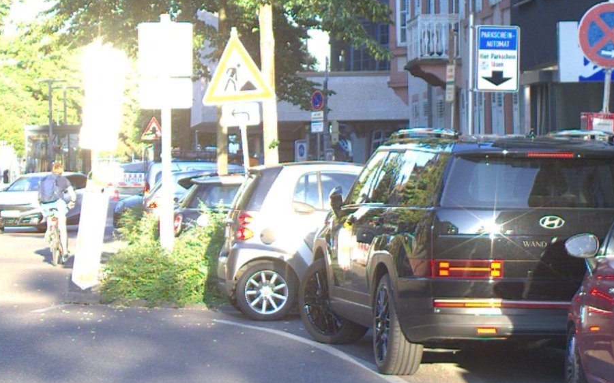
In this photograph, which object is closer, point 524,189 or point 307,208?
point 524,189

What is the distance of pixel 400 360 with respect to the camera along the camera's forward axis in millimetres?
16892

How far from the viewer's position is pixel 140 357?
1843cm

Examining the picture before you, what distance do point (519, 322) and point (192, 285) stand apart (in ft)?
33.5

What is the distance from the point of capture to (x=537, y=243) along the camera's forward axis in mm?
15719

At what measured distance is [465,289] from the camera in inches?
625

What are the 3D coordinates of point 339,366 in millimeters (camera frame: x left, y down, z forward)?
(-243, 1323, 17762)

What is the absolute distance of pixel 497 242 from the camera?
1553 cm

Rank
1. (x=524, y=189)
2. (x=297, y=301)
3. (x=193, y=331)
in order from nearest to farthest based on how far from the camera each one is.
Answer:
(x=524, y=189) → (x=193, y=331) → (x=297, y=301)

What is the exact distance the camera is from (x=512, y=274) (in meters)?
15.8

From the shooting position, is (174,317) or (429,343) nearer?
(429,343)

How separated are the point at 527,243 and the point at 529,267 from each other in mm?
206

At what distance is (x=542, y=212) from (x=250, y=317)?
318 inches

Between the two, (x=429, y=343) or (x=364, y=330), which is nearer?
(x=429, y=343)

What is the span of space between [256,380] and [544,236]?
2353 mm

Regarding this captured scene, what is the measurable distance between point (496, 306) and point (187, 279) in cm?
1018

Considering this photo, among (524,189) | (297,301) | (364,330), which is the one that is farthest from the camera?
(297,301)

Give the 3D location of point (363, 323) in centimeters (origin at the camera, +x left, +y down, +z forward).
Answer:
(-47, 107, 1920)

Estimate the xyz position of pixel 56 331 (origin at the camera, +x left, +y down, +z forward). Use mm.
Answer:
(2270, 1267, 21138)

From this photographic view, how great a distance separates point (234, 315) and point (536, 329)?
8.89 m

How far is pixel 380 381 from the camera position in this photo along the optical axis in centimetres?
1664

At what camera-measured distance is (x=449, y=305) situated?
15.7 m

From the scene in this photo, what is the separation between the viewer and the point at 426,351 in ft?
53.8
